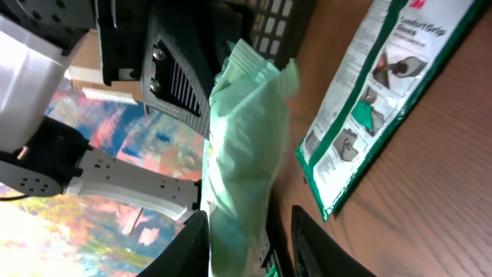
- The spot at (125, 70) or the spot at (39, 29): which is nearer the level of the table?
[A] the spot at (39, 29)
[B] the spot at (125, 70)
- B
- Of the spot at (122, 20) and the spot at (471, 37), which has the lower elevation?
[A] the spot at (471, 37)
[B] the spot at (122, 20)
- A
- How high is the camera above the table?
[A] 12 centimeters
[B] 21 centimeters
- B
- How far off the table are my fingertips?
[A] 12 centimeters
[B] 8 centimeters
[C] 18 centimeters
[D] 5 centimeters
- C
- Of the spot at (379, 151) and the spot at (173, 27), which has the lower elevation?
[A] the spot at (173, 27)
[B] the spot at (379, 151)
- B
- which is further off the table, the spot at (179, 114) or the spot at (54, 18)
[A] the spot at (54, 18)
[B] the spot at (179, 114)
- A
